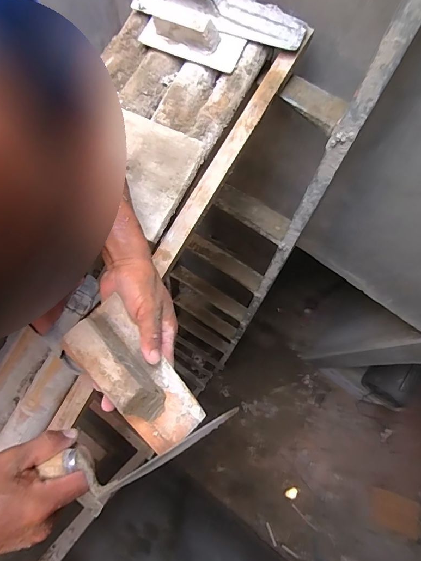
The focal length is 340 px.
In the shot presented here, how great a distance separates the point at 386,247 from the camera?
1.032m

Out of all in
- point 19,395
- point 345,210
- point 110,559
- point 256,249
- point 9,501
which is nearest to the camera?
point 9,501

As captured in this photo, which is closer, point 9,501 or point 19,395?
point 9,501

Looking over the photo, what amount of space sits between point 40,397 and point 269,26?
71.0cm

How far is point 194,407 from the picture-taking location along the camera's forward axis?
13.75 inches

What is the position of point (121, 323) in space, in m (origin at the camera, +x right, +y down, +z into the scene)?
(-0.095, 0.046, 0.367)

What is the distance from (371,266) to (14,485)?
1.151m

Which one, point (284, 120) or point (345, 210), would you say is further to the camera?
point (345, 210)

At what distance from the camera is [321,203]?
107.6cm

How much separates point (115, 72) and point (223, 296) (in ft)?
4.212

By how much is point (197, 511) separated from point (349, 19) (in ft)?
8.258

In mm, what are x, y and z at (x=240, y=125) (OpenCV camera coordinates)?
(51, -262, 562)

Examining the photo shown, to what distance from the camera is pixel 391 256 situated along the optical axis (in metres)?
1.050

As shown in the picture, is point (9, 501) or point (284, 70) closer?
point (9, 501)

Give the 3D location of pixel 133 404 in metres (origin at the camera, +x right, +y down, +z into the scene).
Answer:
(-0.071, 0.115, 0.322)

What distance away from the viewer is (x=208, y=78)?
577mm

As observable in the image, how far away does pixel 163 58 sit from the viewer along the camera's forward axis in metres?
0.578

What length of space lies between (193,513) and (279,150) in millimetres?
2170

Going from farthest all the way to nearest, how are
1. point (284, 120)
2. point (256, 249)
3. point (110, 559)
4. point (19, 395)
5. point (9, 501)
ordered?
1. point (256, 249)
2. point (110, 559)
3. point (284, 120)
4. point (19, 395)
5. point (9, 501)

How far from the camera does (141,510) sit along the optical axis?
67.94 inches

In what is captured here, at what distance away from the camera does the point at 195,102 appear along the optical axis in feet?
1.888

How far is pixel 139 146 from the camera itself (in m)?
0.540

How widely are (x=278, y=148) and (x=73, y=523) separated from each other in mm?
1122
